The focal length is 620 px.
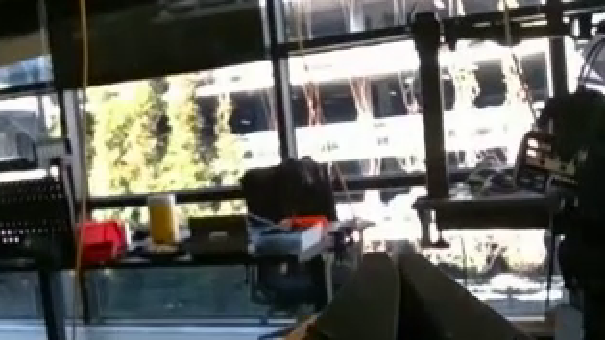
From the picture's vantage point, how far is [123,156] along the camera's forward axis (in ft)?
12.473

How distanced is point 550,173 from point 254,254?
1885 millimetres

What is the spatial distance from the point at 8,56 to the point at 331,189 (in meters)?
2.275

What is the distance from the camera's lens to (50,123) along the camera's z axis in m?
3.974

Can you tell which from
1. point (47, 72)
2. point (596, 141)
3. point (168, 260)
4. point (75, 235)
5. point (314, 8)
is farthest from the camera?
point (47, 72)

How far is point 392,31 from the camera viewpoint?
10.378ft

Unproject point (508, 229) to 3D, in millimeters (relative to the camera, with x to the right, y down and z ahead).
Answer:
(418, 121, 1241)

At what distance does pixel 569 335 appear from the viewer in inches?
29.56

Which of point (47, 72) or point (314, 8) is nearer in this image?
point (314, 8)

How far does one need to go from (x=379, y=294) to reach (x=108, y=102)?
3920mm

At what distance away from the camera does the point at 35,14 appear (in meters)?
3.926

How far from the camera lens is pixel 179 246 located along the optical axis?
2568mm

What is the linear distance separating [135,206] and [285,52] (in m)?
1.301

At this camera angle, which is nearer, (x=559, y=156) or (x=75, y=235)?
(x=559, y=156)

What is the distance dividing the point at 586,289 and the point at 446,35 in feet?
2.729

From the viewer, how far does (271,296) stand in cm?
320.8

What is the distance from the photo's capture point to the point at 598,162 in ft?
1.844

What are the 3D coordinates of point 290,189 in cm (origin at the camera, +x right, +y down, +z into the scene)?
(-5.6, 10.2, 328.0)

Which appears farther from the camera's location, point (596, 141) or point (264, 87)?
point (264, 87)

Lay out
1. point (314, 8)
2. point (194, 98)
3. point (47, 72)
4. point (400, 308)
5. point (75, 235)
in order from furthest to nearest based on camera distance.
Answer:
point (47, 72) → point (194, 98) → point (314, 8) → point (75, 235) → point (400, 308)

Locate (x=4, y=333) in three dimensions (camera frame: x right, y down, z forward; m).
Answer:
(-1.994, 1.098, 4.262)

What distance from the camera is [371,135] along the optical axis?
329.5cm

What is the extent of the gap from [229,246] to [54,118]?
204.6cm
